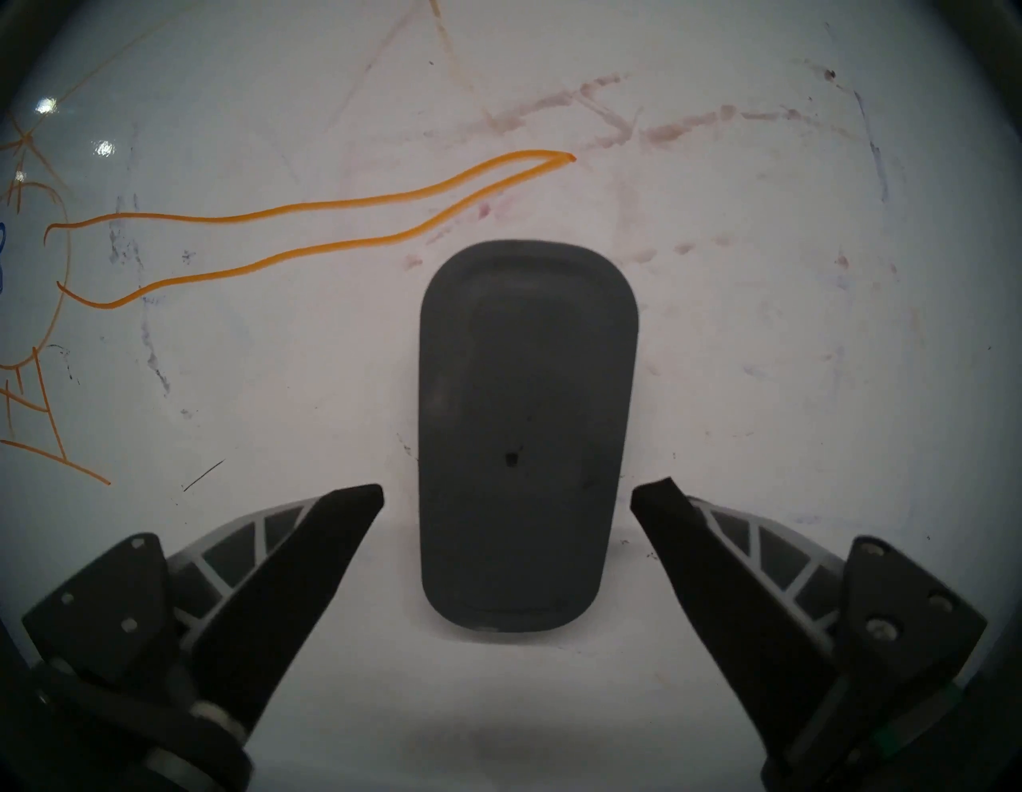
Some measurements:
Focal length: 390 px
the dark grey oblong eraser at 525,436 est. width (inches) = 2.3
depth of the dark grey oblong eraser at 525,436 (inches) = 4.2
